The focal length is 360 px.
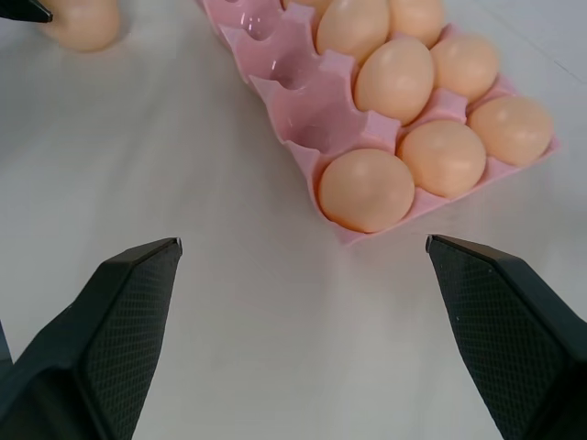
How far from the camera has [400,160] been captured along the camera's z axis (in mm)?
164

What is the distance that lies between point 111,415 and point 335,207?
12.4 cm

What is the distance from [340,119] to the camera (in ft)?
0.64

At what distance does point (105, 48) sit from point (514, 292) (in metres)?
0.28

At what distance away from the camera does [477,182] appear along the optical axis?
0.18m

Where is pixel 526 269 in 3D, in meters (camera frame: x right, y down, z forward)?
(0.048, 0.010, 0.070)

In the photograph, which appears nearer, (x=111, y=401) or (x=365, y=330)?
(x=111, y=401)

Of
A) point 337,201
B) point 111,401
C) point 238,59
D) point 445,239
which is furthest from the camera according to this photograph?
point 238,59

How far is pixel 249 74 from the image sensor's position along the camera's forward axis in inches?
8.33

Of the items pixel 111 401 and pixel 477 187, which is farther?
pixel 477 187

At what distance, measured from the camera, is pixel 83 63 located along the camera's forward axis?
0.793 ft

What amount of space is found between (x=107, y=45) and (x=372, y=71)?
188 millimetres

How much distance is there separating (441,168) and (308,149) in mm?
63

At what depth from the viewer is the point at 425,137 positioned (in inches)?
6.96

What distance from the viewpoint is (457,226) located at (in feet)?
0.66

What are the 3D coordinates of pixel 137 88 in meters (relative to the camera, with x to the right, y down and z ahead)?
(-0.098, -0.085, 0.233)

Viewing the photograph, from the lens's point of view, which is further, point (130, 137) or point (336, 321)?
point (130, 137)

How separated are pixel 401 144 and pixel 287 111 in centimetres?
6.3

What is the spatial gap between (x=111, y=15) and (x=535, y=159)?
27.6 cm

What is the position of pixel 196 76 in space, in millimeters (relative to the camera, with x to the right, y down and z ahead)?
(-60, -95, 239)

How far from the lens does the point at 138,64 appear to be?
242 millimetres

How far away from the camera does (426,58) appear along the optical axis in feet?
0.60

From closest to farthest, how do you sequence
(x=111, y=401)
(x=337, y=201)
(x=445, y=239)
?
(x=111, y=401) → (x=445, y=239) → (x=337, y=201)
